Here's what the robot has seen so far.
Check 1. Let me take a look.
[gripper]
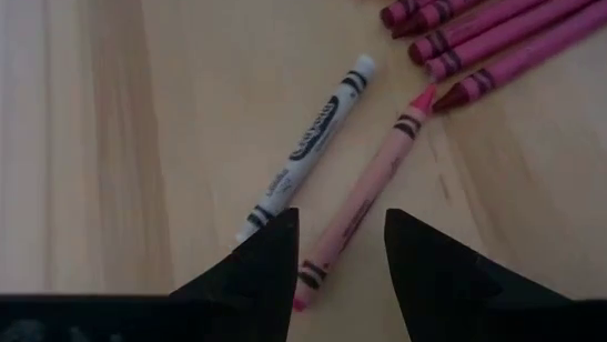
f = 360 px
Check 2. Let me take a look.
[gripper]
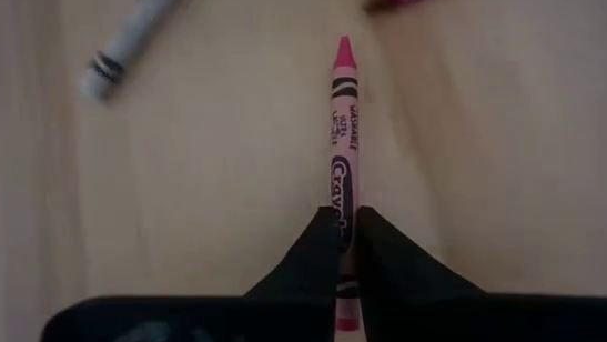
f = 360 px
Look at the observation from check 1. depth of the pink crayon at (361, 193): 12.4 centimetres
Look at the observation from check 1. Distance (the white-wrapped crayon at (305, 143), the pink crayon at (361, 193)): 2.7 centimetres
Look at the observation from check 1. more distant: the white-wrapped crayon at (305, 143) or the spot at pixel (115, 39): the spot at pixel (115, 39)
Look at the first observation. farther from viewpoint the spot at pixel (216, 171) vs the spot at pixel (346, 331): the spot at pixel (216, 171)
